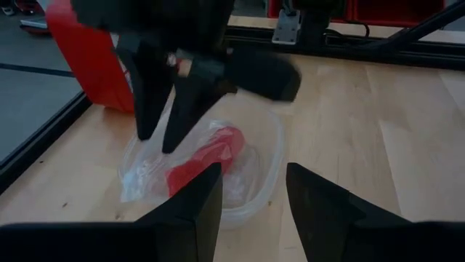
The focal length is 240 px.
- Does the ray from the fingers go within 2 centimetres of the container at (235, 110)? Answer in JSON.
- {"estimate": false}
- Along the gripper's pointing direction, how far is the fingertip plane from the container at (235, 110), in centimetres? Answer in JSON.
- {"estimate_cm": 27.9}
